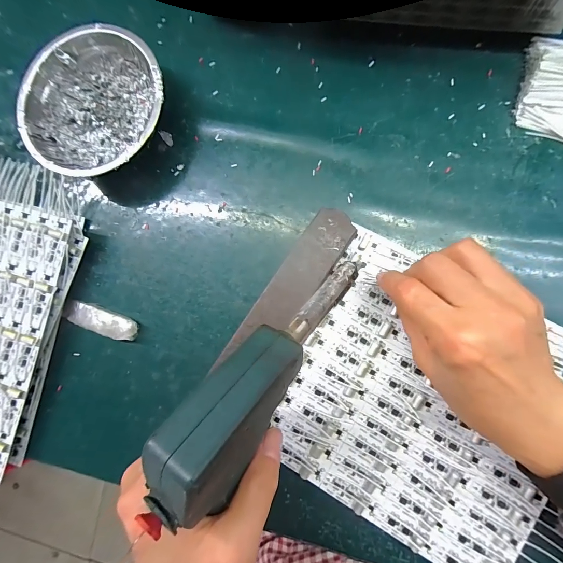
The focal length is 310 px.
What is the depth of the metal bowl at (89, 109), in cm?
27.0
